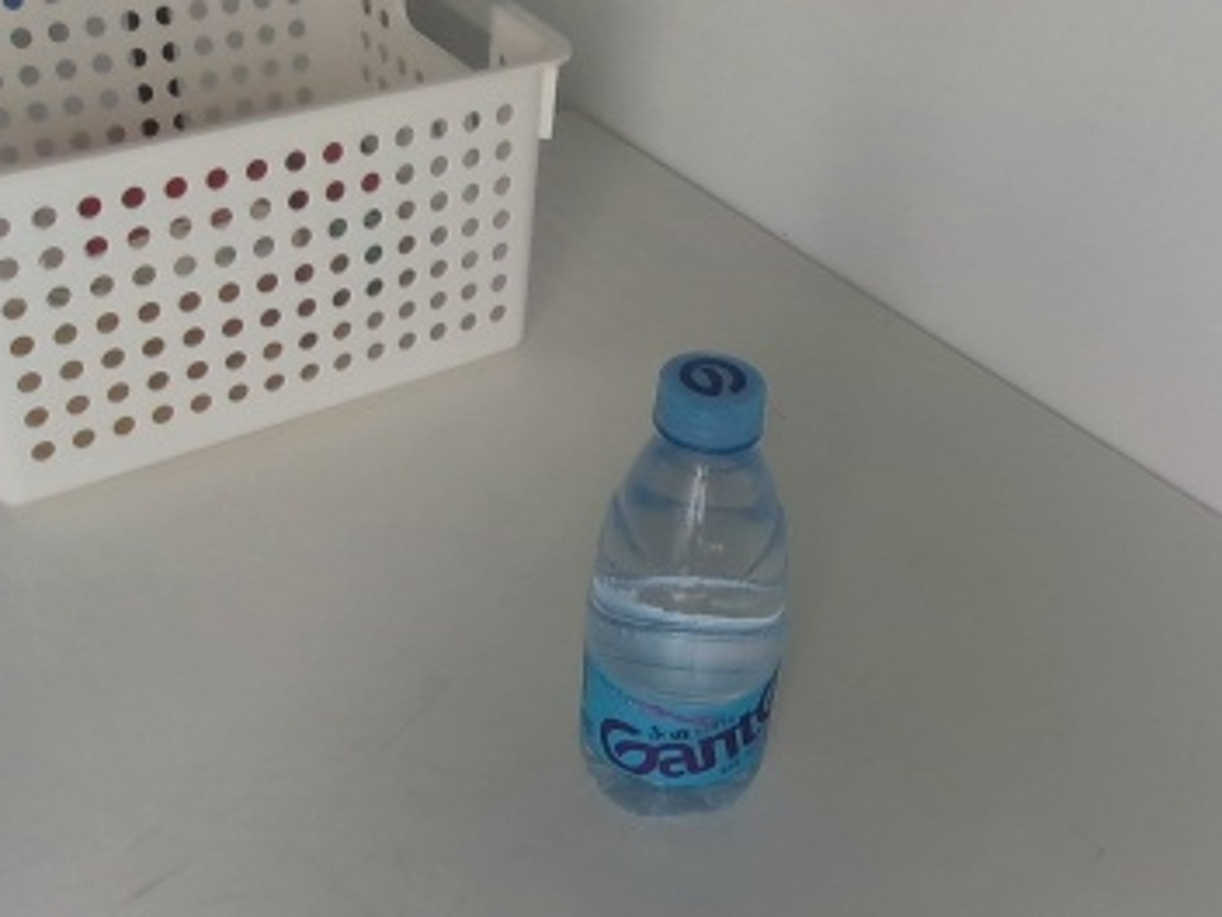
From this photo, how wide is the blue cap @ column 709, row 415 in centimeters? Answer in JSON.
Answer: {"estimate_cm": 3}
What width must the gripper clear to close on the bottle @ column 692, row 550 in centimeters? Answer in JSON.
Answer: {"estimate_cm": 6}
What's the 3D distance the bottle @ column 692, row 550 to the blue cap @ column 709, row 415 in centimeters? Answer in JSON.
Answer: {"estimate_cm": 4}
